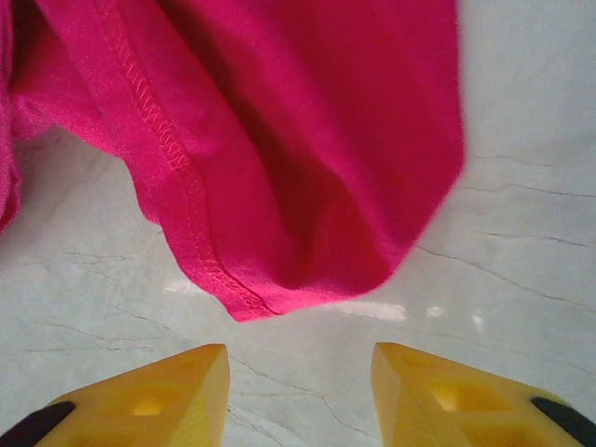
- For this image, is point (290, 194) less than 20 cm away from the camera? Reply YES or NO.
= YES
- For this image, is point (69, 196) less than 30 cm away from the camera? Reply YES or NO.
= YES
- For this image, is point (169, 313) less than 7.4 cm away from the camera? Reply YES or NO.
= NO
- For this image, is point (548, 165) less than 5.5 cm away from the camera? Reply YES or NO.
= NO
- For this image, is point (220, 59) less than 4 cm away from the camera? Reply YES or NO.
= NO
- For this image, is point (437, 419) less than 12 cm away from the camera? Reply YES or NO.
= YES
